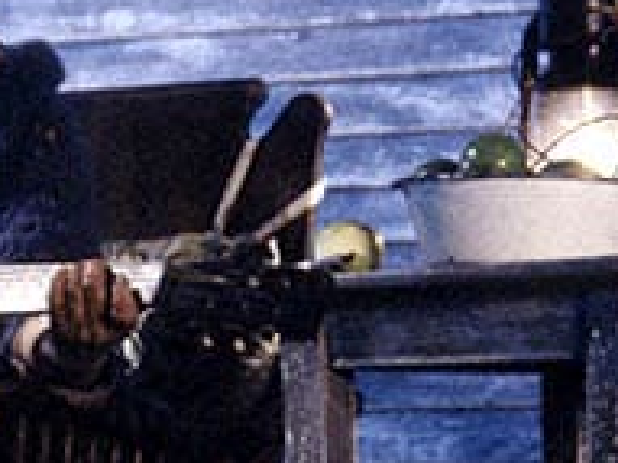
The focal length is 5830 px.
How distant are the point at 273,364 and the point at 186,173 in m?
0.76

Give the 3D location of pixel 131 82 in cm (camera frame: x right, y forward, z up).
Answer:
(-30, 972, 25)

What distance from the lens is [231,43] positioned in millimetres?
9614

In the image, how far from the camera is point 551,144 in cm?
714

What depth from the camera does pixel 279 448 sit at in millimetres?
7702

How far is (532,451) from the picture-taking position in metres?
9.14

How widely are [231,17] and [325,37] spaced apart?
0.19 metres

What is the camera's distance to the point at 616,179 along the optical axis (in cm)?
671

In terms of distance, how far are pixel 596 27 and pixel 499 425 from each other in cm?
203

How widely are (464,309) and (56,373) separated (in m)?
0.87

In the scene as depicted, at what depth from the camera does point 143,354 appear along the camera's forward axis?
24.3ft

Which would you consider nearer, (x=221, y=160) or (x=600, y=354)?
(x=600, y=354)

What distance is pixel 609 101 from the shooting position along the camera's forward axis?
23.4ft

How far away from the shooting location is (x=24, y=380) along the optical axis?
710cm

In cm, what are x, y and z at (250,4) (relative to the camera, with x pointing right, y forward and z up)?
(-10, 958, 37)

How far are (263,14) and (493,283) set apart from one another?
3.15 metres

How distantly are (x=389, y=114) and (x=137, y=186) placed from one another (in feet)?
3.68

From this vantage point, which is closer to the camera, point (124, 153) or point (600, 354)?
point (600, 354)

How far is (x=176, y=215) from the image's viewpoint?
27.1ft

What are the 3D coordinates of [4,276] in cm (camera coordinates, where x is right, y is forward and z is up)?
(-37, 706, -5)

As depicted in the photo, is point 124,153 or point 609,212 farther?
point 124,153
